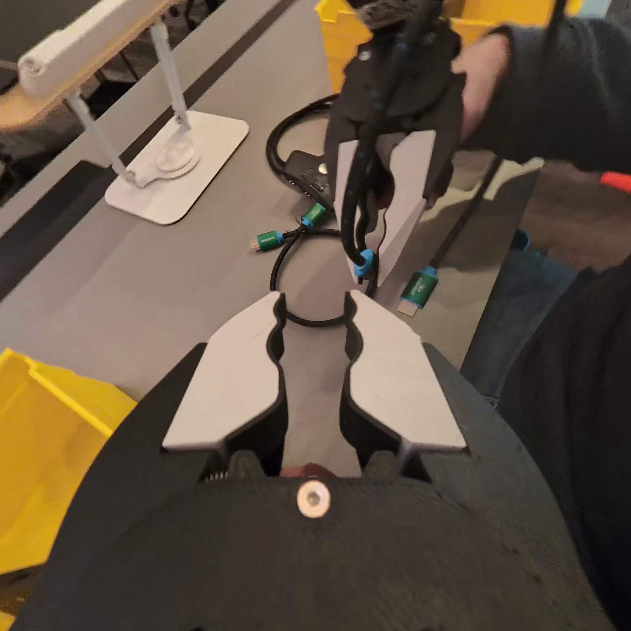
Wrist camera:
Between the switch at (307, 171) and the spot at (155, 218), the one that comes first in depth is the switch at (307, 171).
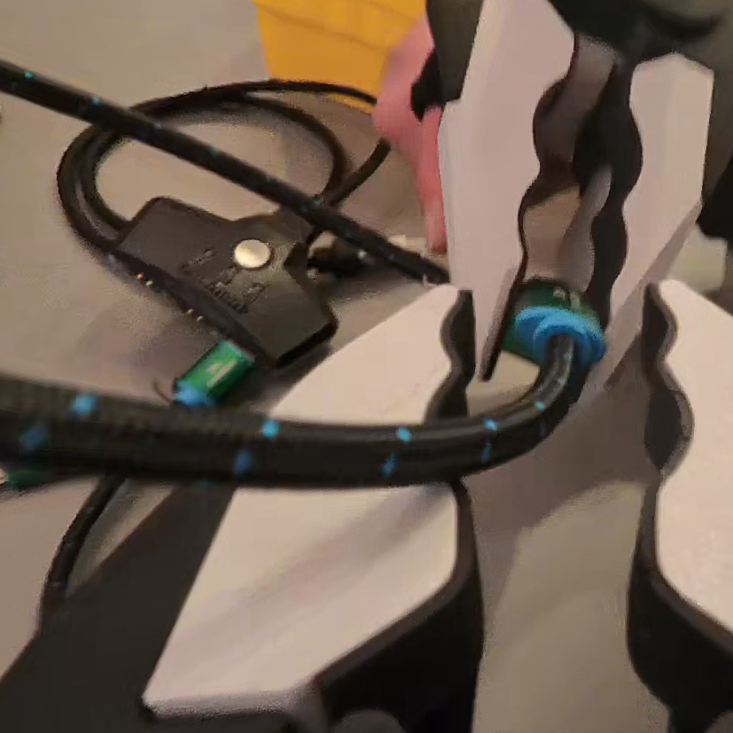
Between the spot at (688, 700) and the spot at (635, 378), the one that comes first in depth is the spot at (688, 700).
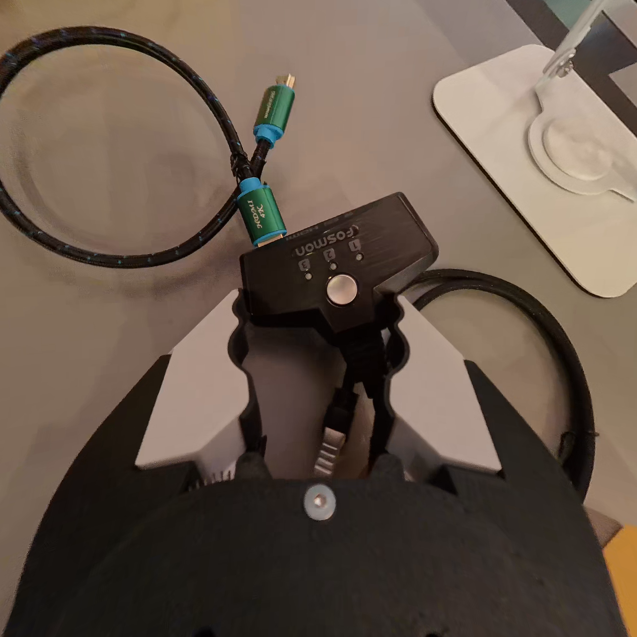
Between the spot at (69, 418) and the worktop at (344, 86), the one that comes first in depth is the spot at (69, 418).
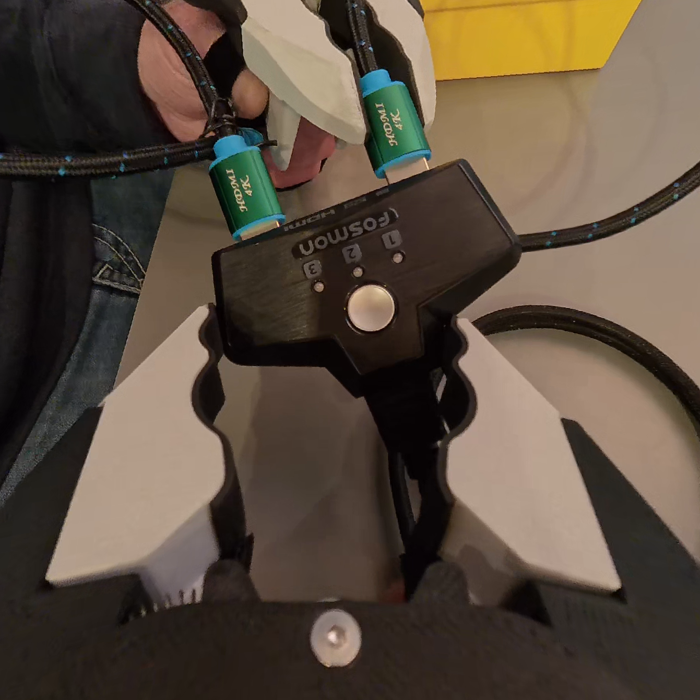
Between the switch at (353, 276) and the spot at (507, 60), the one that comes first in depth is the switch at (353, 276).
